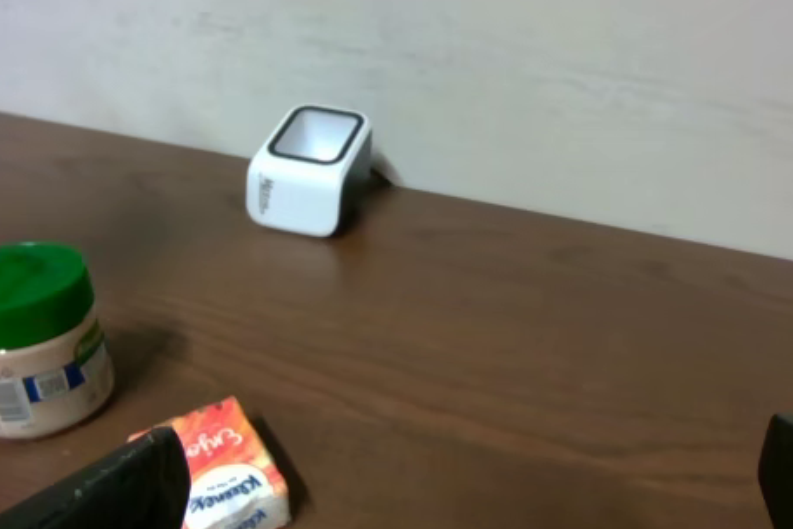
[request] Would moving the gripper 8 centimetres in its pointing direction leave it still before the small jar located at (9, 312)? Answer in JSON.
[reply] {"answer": true}
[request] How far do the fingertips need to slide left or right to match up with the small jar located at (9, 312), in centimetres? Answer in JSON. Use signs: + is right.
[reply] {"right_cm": -20.5}
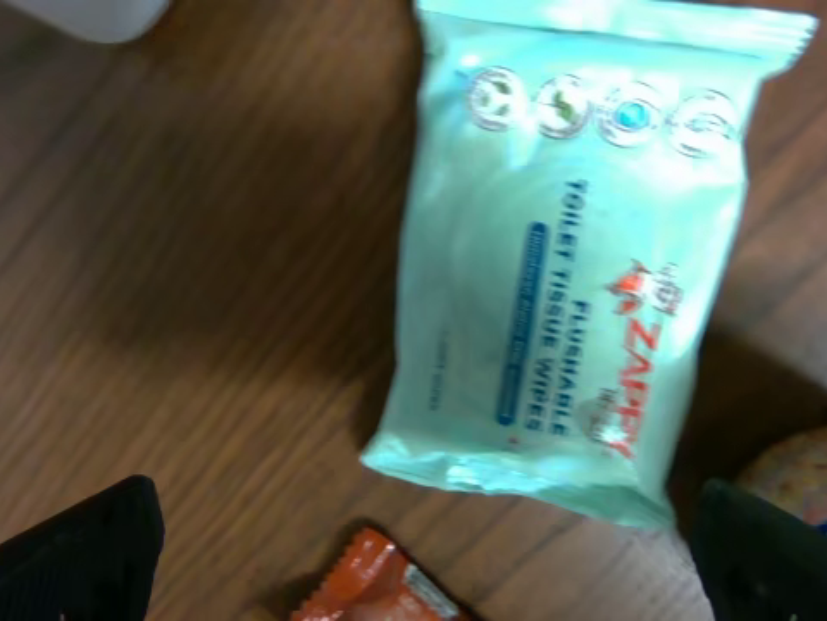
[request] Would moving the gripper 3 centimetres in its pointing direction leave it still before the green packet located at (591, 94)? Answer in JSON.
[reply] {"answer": true}
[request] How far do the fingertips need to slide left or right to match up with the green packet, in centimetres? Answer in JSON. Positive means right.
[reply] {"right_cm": 3.8}
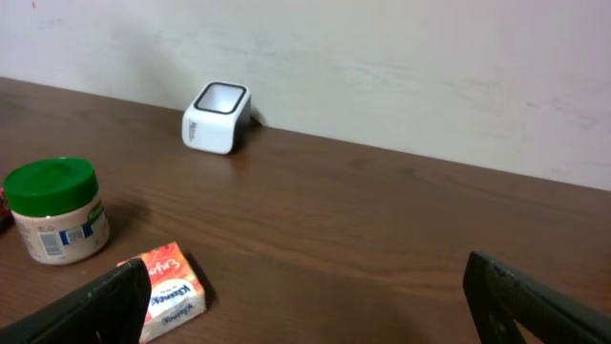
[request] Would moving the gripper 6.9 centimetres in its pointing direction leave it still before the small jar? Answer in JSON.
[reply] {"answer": true}
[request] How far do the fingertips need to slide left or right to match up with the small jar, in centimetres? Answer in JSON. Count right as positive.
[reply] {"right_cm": -20.6}
